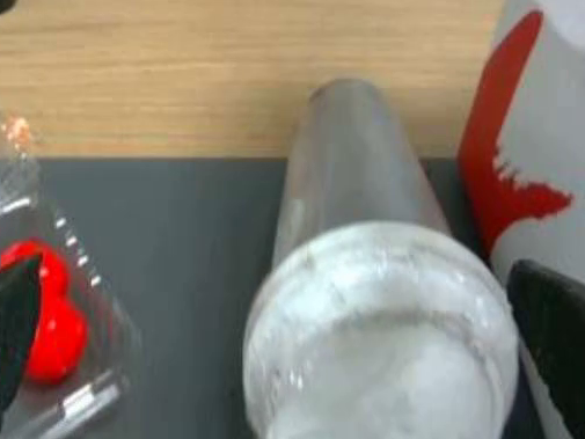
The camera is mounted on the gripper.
Q: What's the distance from my viewpoint to point x=159, y=170? Give it in meters.
A: It's 0.318 m away.
Q: what depth is point x=322, y=199 at
Give it in meters.
A: About 0.204 m.
Q: Who's farther from the camera here, point x=488, y=423 or point x=219, y=64?
A: That's point x=219, y=64.
Q: Find out if point x=184, y=380 is farther than 0.5 m from the camera
A: no
